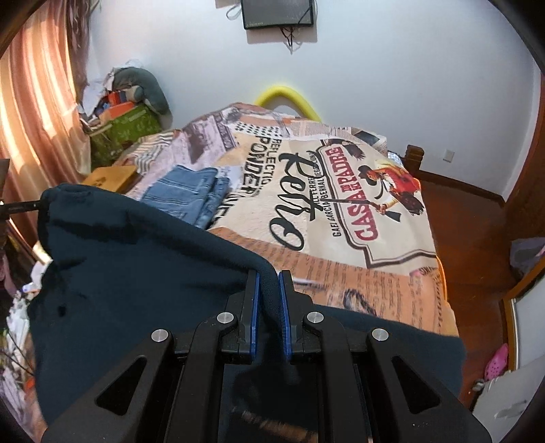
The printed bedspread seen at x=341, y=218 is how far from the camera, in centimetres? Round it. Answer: Roughly 32 cm.
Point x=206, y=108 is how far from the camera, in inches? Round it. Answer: Roughly 51 in.
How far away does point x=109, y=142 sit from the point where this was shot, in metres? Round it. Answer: Roughly 1.14 m.
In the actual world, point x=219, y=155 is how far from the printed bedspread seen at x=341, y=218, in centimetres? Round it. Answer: Roughly 34 cm.
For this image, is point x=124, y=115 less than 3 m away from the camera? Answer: Yes.
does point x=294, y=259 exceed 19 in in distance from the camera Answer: No.
